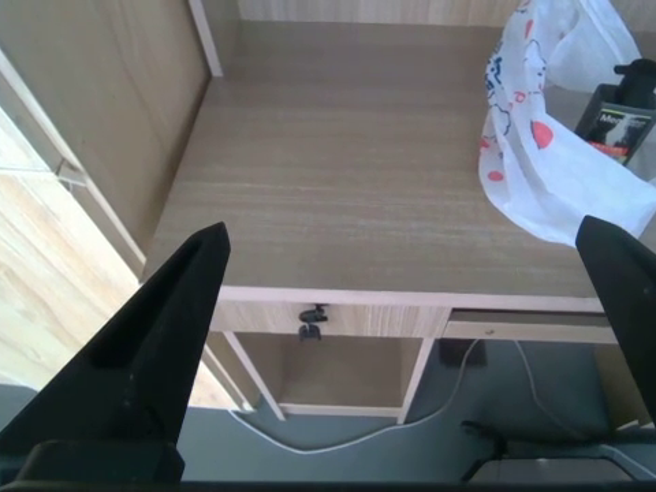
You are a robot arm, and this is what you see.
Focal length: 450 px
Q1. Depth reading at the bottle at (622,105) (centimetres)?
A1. 42.5 cm

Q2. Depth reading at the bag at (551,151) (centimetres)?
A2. 40.5 cm

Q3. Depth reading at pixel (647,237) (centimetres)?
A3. 45.5 cm

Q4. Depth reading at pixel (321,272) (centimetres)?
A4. 43.6 cm

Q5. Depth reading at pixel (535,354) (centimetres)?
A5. 109.4 cm

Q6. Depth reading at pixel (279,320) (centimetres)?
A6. 49.2 cm

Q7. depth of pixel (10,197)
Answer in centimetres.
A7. 41.1 cm

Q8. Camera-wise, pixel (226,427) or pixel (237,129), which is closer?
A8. pixel (237,129)

